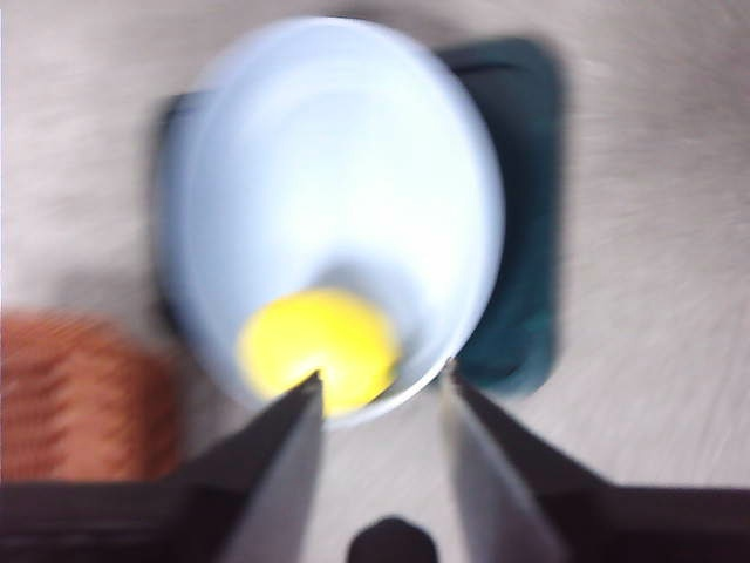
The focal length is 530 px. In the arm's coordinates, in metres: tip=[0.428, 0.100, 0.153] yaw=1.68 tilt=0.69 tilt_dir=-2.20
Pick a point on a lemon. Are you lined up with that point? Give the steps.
Lemon: pixel (318, 351)
Where the gripper would land if lowered vertically: (536, 365)
Offset right in the picture ≈ -0.082 m
Offset up in the picture ≈ 0.005 m
Picture right, in the arm's axes = (cos(yaw), sin(yaw)) = (cos(1.68), sin(1.68)) = (-0.109, 0.994)
Picture up, in the arm's axes = (-sin(yaw), cos(yaw)) = (-0.994, -0.109)
Move = offset right × picture right + offset up × picture up = -0.082 × (-0.109, 0.994) + 0.005 × (-0.994, -0.109) = (0.004, -0.082) m
New position = tip + move = (0.428, 0.100) + (0.004, -0.082) = (0.432, 0.018) m
Length of the move = √(0.004² + (-0.082)²) = 0.082 m
Lined up (within 0.02 m)? 0.082 ≥ 0.02, so no
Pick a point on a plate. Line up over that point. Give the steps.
Plate: pixel (339, 153)
Where the gripper would land if lowered vertically: (536, 365)
Offset right in the picture ≈ -0.095 m
Offset up in the picture ≈ 0.104 m
Picture right, in the arm's axes = (cos(yaw), sin(yaw)) = (cos(1.68), sin(1.68)) = (-0.109, 0.994)
Picture up, in the arm's axes = (-sin(yaw), cos(yaw)) = (-0.994, -0.109)
Move = offset right × picture right + offset up × picture up = -0.095 × (-0.109, 0.994) + 0.104 × (-0.994, -0.109) = (-0.093, -0.106) m
New position = tip + move = (0.428, 0.100) + (-0.093, -0.106) = (0.335, -0.006) m
Length of the move = √((-0.093)² + (-0.106)²) = 0.141 m
Lined up before the move (within 0.02 m)? 0.141 ≥ 0.02, so no
